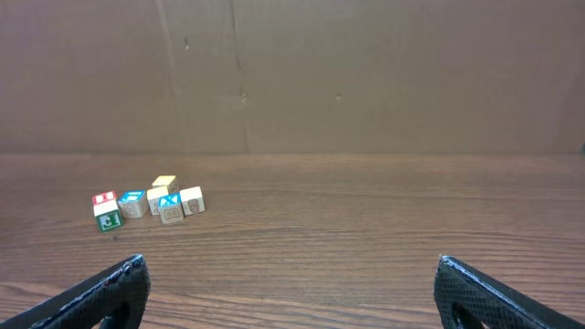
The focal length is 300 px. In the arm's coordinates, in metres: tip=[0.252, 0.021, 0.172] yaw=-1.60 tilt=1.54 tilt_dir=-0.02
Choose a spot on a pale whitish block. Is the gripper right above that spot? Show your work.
Pale whitish block: pixel (192, 196)
Spot straight below the gripper: below the image
Error right in the image ~ -0.156 m
Error up in the image ~ 0.304 m
Image right, in the arm's axes = (cos(yaw), sin(yaw)) = (cos(-1.60), sin(-1.60)) = (-0.029, -1.000)
Image up, in the arm's axes = (-sin(yaw), cos(yaw)) = (1.000, -0.029)
Move = error right * image right + error up * image up = -0.156 * (-0.029, -1.000) + 0.304 * (1.000, -0.029) = (0.309, 0.147) m
Target = tip + move = (0.252, 0.021) + (0.309, 0.147) = (0.561, 0.168) m
Length of the move = sqrt(0.309**2 + 0.147**2) = 0.342 m
Lined up (within 0.02 m)? 0.342 >= 0.02, so no
